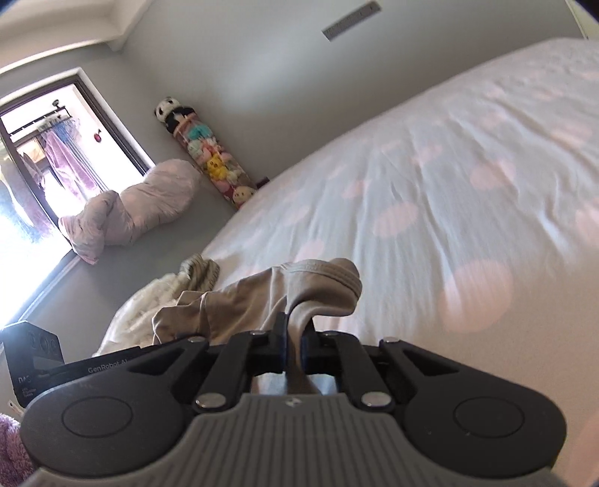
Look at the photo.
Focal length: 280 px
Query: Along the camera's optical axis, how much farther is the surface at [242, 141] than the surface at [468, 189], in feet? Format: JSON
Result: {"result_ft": 6.0}
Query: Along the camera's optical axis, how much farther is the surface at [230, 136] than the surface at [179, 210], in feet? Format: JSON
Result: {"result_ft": 1.1}
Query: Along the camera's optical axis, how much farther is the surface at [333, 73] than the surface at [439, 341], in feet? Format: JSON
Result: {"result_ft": 4.6}
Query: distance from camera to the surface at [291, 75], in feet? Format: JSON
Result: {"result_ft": 5.5}
